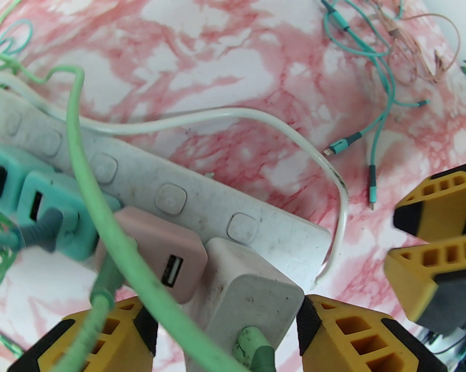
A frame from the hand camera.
Would it be false to say the white plug located at <251, 287> is to the right of the pink plug located at <160, 240> from the camera's view?
no
If a flash went off at the camera, which object would its light reach first, the white socket strip located at <203, 189> or the pink plug located at <160, 240>?
the pink plug
If a ripple spread out evenly in all directions from the camera, which object would it pass second, the pink plug located at <160, 240> or the white socket strip located at <203, 189>?
the white socket strip
Knock the white plug located at <251, 287> into the pink plug located at <160, 240>: which way does the pink plug located at <160, 240> go on camera, left or right?
left
